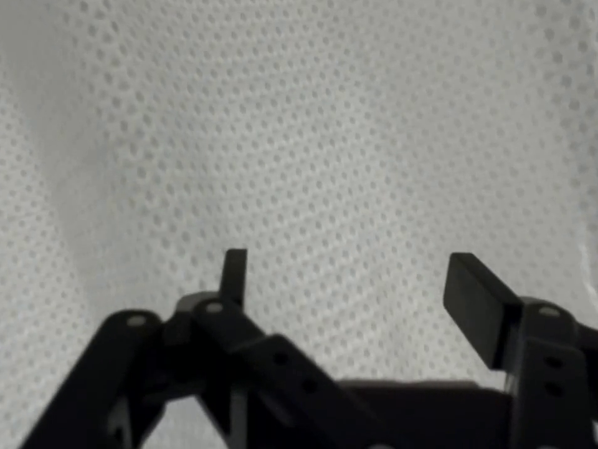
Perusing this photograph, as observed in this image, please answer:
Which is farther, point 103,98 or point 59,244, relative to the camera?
point 59,244

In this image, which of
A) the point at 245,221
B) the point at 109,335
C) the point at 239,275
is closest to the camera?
the point at 109,335

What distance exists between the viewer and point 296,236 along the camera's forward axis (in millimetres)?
216

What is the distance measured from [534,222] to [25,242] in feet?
0.834

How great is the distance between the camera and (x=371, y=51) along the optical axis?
0.240 metres

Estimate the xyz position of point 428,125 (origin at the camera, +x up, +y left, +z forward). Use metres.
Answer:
(0.049, -0.064, 0.230)

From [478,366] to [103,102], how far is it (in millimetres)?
220

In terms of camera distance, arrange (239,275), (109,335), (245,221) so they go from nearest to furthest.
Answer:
(109,335) → (239,275) → (245,221)

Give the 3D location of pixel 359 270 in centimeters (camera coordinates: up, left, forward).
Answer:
(-2.3, -3.0, 22.9)

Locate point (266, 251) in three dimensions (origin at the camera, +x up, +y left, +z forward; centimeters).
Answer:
(-1.2, 1.5, 20.5)

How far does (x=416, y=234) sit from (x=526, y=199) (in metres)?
0.059

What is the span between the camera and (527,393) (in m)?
0.086

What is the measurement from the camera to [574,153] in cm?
18.2

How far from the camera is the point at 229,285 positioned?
5.14 inches

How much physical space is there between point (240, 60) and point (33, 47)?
92mm

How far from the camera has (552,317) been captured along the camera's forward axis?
0.122 m

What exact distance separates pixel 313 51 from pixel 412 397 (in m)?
0.195

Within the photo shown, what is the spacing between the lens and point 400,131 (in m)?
0.241

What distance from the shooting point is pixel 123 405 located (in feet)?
0.274

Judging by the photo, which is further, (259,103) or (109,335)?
(259,103)

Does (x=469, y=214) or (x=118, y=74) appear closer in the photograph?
(x=118, y=74)

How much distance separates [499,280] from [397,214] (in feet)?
0.358

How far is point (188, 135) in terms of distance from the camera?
183mm
